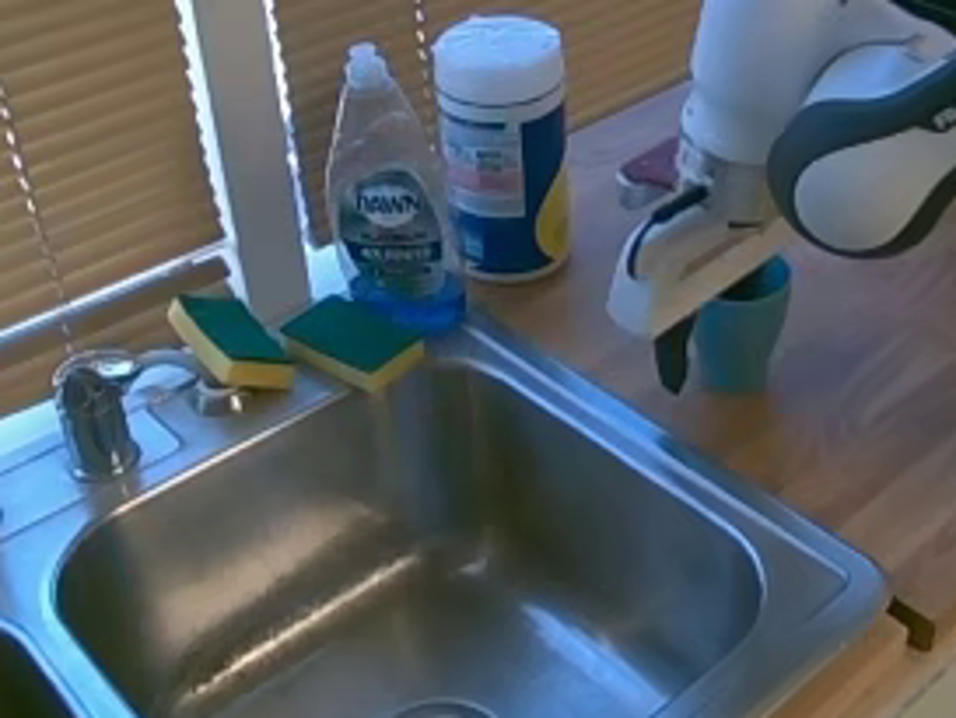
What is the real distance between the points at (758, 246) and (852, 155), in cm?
23.2
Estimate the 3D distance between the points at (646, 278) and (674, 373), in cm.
13.6
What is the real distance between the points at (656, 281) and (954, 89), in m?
0.251
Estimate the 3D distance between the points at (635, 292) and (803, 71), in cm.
18.2
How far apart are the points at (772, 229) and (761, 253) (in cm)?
2.0
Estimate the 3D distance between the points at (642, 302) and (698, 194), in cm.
8.0
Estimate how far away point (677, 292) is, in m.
0.930
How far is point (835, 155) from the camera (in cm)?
77.1
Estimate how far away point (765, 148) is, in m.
0.890
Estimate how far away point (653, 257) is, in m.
0.901
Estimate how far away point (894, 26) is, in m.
0.846
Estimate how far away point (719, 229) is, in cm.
93.0
